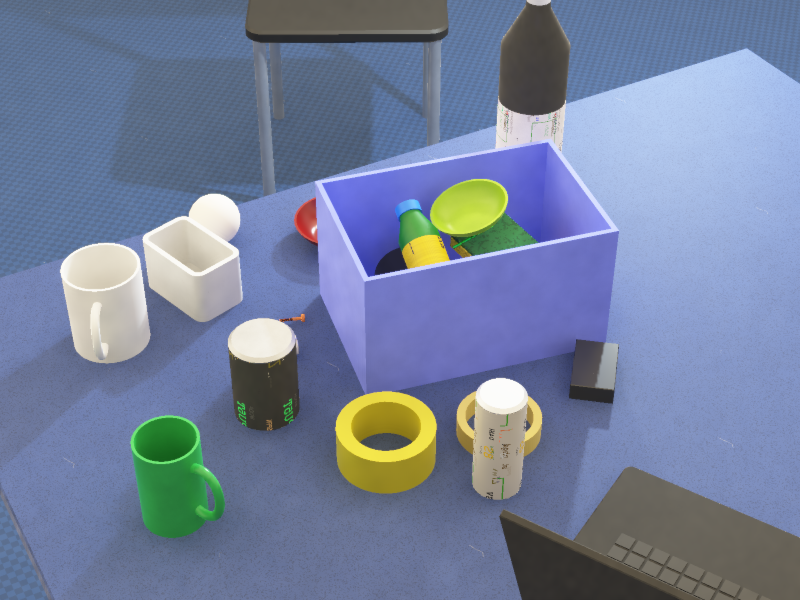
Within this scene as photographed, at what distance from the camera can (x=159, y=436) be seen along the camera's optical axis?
4.896 ft

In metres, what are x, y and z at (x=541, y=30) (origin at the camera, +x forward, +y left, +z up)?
(1.787, -0.175, 0.334)

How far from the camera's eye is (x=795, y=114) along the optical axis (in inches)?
84.13

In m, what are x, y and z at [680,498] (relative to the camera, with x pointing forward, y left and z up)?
(1.523, -0.296, -0.210)

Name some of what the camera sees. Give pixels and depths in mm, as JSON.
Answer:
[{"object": "mug", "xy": [173, 481], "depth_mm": 1445}, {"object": "box", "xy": [594, 371], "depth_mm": 1663}]

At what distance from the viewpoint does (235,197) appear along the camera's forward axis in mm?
3405

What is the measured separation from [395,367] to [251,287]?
267mm

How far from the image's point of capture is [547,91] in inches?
71.82

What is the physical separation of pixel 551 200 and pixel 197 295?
0.452 metres

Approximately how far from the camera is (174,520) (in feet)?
4.856

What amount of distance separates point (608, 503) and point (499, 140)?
578 millimetres

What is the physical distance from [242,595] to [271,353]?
265 millimetres

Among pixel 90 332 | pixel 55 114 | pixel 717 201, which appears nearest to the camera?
pixel 90 332

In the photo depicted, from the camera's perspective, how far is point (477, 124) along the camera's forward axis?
11.986 feet

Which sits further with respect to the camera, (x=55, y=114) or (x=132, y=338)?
(x=55, y=114)

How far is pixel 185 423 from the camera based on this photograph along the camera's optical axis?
1.477m

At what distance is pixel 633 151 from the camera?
2060 mm

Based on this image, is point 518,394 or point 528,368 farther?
point 528,368
